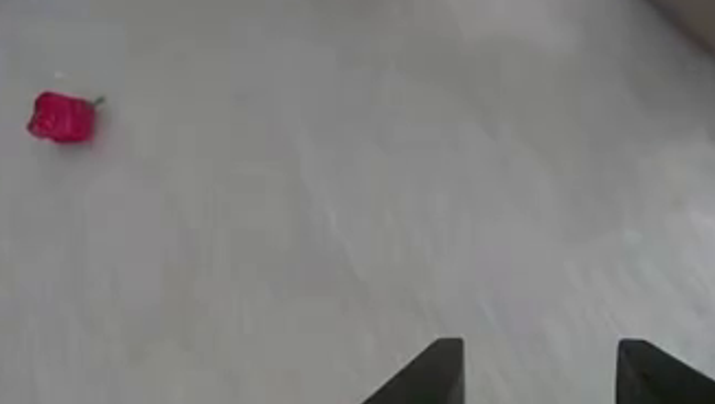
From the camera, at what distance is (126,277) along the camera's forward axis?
366 millimetres

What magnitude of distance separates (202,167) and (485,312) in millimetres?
165

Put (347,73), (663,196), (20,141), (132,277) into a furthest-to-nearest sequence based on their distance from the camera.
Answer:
(20,141) > (132,277) > (347,73) > (663,196)

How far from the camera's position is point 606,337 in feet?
0.748

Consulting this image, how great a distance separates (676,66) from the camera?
9.31 inches

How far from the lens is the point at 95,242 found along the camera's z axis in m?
0.386

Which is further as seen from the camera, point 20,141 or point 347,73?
point 20,141

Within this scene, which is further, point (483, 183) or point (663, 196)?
point (483, 183)

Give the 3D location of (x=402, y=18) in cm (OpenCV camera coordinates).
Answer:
(2.0, -7.8, 31.0)

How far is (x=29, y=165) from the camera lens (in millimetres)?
433

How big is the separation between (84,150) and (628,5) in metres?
0.291

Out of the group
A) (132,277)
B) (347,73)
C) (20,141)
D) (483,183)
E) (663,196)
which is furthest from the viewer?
(20,141)

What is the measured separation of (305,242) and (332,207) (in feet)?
0.062

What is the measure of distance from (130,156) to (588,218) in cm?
24.4

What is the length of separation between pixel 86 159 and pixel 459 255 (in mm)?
231

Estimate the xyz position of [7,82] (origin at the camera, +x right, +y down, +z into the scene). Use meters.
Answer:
(-0.204, -0.070, 0.467)

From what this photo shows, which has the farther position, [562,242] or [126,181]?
[126,181]

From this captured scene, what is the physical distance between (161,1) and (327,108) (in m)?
0.138

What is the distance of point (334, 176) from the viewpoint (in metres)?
0.310

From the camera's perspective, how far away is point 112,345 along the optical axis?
1.182 feet

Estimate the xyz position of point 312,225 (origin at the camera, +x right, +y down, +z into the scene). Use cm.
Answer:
(-1.8, 1.0, 31.0)

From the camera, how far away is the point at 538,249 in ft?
0.817

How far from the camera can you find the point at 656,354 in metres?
0.093
